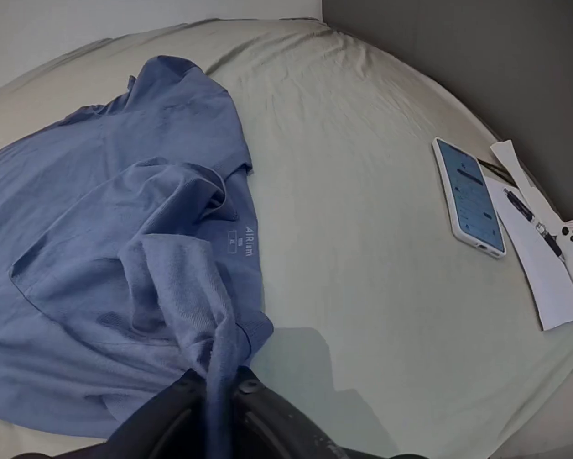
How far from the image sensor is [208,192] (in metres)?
0.187

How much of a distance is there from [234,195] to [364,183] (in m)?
0.126

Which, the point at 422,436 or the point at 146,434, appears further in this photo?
the point at 422,436

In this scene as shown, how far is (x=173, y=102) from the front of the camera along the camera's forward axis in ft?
1.010

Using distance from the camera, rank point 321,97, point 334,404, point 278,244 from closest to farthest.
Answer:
point 334,404 < point 278,244 < point 321,97

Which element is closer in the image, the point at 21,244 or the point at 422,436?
the point at 422,436

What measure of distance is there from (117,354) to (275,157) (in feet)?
0.721

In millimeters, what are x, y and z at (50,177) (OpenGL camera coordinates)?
(-259, 68, -204)

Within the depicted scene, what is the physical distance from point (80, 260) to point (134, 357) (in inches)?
3.32

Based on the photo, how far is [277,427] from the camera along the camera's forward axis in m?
0.060

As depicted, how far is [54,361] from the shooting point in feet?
0.326

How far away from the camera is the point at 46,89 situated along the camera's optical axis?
44.9 cm

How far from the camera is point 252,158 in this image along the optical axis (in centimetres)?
25.3

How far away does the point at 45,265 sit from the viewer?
13.7 centimetres

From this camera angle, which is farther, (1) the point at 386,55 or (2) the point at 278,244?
(1) the point at 386,55

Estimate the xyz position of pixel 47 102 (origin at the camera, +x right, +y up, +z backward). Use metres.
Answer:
(-0.528, 0.326, -0.377)

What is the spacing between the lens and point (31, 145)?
0.252 m

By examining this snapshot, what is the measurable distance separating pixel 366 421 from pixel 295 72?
506 millimetres

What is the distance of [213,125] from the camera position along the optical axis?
10.62 inches

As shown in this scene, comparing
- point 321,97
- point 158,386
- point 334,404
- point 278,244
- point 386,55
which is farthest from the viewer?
point 386,55

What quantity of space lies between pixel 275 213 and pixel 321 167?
79 mm

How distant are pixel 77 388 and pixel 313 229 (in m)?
0.202

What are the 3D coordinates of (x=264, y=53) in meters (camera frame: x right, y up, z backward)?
(-0.029, 0.402, -0.511)
